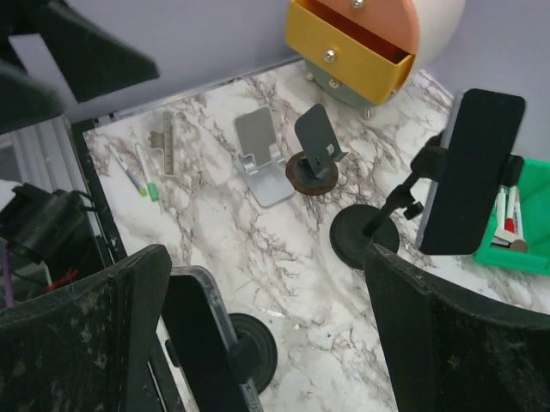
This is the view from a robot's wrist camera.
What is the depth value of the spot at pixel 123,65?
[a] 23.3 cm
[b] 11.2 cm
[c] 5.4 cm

[a]

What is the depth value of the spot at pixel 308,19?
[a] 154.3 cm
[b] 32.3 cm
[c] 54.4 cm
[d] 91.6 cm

[c]

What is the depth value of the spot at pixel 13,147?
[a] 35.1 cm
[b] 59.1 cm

[b]

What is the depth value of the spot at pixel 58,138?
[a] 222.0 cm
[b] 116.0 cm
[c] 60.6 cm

[c]

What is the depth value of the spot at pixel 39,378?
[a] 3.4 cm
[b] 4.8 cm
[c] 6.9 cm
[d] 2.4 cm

[c]

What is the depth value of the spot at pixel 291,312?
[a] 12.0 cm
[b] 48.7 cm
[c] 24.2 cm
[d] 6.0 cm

[b]

